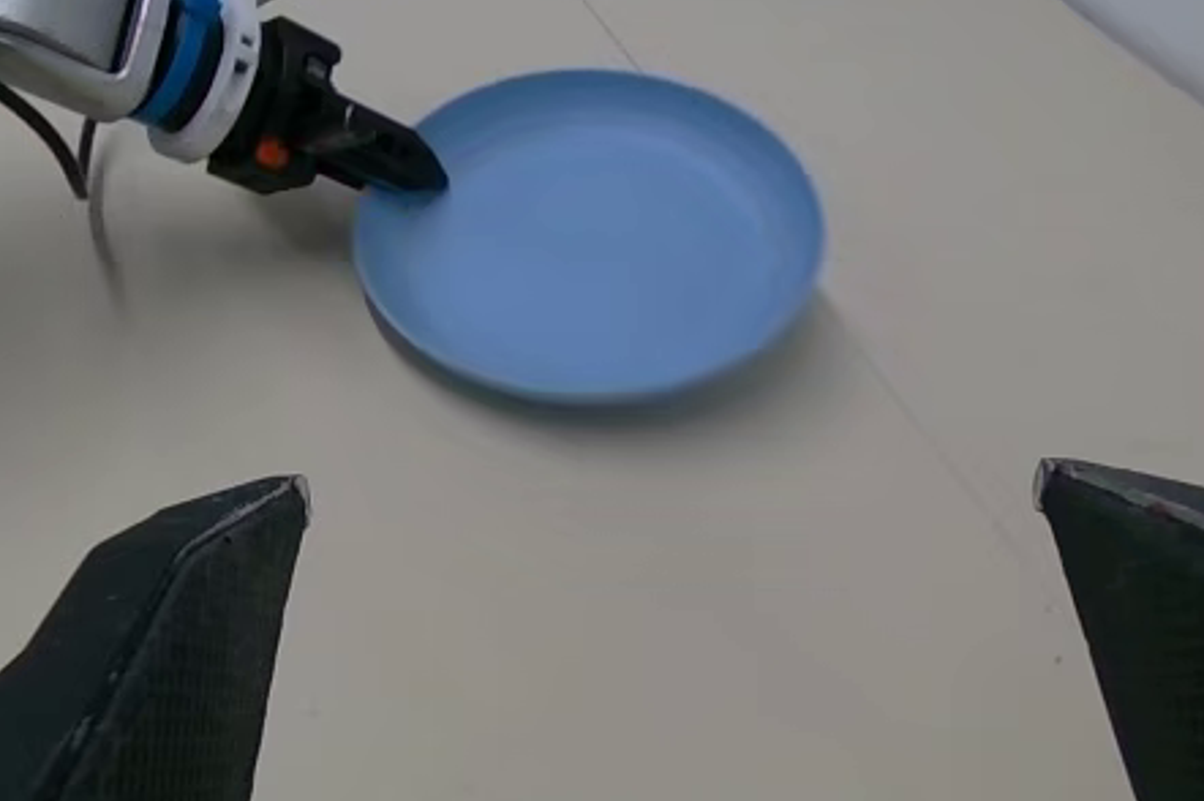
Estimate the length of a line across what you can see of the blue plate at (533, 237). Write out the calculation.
Actual span ≈ 19.7 cm
Edge pixels: (355, 237), (824, 237)
Span in pixels = 824 - 355 = 469 px
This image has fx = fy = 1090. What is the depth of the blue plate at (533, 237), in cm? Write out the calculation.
Distance from the camera = focal length * actual span / span in pixels = 1090 * 19.7 / 469 = 45.8 cm
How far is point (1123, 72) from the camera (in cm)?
73.8
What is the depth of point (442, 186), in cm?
48.6
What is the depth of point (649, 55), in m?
0.649
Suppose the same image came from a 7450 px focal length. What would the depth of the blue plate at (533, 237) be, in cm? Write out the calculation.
Distance from the camera = focal length * actual span / span in pixels = 7450 * 19.7 / 469 = 312.9 cm
